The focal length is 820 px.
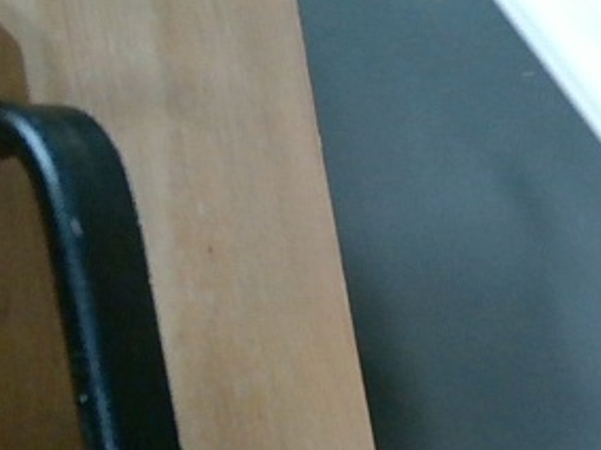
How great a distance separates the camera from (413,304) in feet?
1.329

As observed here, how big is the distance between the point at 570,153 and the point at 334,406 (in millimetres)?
193

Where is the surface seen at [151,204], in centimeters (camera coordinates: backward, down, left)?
(-18.6, -0.4, 3.1)

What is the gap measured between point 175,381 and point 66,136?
0.068m

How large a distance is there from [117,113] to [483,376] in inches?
10.01

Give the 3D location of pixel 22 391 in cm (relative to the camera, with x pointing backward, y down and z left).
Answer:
(-15.1, 2.9, 4.7)

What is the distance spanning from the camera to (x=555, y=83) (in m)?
0.349

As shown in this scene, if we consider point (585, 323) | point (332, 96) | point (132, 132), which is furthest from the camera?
point (332, 96)

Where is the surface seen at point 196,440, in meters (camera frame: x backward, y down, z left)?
(-0.178, 0.046, 0.021)

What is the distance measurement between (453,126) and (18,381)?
0.271 metres

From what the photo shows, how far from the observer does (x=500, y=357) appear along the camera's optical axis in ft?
1.239

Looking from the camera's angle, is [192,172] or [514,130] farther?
[514,130]

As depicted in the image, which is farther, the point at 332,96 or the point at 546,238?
the point at 332,96

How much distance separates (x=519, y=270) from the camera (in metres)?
0.368

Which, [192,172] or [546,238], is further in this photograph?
[546,238]

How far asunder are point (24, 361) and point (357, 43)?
293mm

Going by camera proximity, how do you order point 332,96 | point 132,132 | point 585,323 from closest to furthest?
point 132,132, point 585,323, point 332,96

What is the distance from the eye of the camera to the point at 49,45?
178 millimetres

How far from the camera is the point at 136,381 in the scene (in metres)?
0.122

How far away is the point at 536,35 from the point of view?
353mm

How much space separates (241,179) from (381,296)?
223 mm

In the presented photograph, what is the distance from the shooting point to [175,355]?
0.180 meters

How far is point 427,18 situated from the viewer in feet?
1.267
